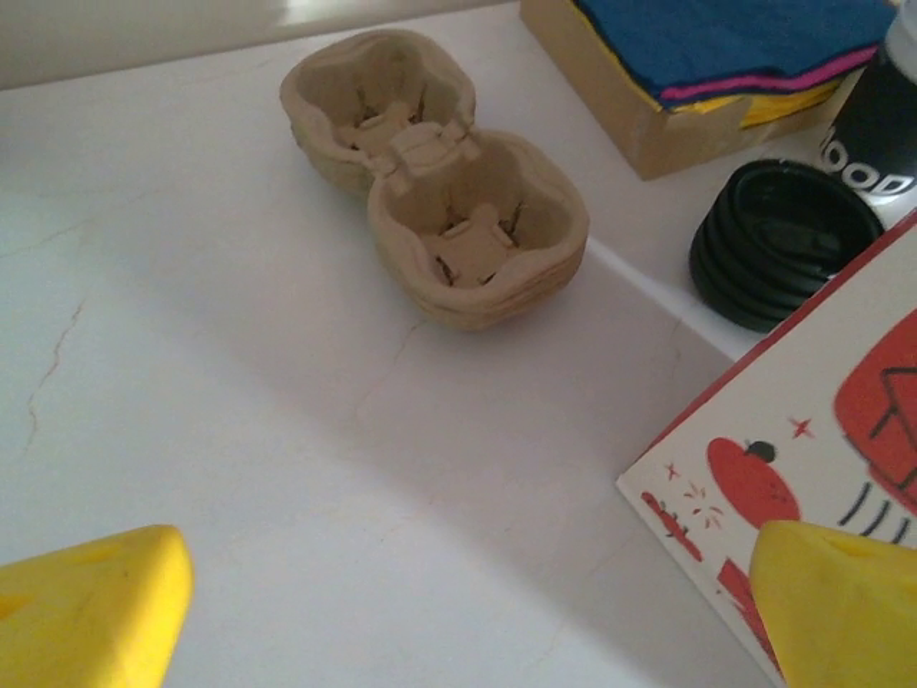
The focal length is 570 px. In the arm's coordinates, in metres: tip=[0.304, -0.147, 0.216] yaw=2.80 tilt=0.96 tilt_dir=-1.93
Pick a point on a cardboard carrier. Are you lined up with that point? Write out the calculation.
Cardboard carrier: at (437, 187)
Where the gripper would land if lowered vertically: (459, 621)
Gap right in the image ≈ -0.012 m
Gap up in the image ≈ 0.220 m
Image right, in the arm's axes = (cos(yaw), sin(yaw)) = (cos(2.80), sin(2.80)) = (-0.942, 0.335)
Image up, in the arm's axes = (-sin(yaw), cos(yaw)) = (-0.335, -0.942)
Move = gap right × image right + gap up × image up = -0.012 × (-0.942, 0.335) + 0.220 × (-0.335, -0.942) = (-0.062, -0.211) m
New position = tip + move = (0.304, -0.147) + (-0.062, -0.211) = (0.242, -0.358) m
Length of the move = √((-0.062)² + (-0.211)²) = 0.220 m
Lined up (within 0.02 m)? 0.220 ≥ 0.02, so no
